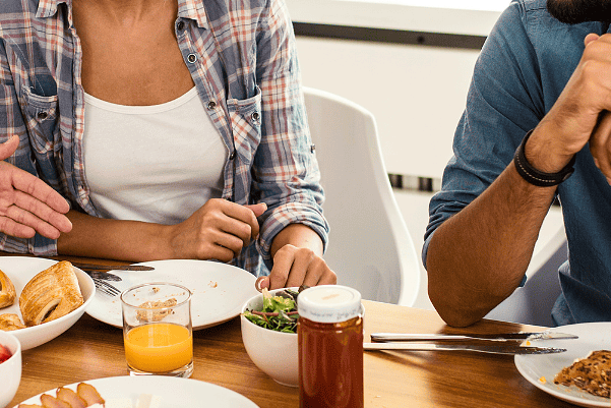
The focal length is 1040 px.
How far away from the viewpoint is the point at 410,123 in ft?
8.99

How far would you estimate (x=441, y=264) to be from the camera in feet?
4.93

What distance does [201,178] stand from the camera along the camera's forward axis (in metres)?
1.93

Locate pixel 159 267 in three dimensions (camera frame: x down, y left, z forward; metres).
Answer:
(0.09, 0.22, 1.56)

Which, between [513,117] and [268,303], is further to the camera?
[513,117]

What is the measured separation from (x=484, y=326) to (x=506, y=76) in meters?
0.46

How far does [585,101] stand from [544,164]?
0.37 feet

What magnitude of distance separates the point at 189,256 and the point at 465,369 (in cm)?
54

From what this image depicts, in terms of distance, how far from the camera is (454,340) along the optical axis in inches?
52.6

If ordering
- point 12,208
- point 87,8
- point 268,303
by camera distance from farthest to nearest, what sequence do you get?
point 87,8, point 12,208, point 268,303

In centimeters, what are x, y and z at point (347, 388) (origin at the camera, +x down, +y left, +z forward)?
(20, -4, 112)

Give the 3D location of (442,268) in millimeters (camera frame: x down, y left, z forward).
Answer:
(91, -195, 1495)

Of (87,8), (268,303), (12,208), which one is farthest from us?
(87,8)

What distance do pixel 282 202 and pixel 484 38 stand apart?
947 millimetres

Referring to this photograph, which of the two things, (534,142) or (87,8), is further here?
(87,8)

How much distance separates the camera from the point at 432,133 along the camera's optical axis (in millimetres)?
2726

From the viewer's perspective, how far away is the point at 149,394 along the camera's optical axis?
118cm

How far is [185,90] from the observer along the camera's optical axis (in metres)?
1.91

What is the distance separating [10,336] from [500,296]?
669mm

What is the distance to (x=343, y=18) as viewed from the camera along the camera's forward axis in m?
2.67

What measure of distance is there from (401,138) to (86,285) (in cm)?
146

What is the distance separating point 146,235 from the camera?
1681mm
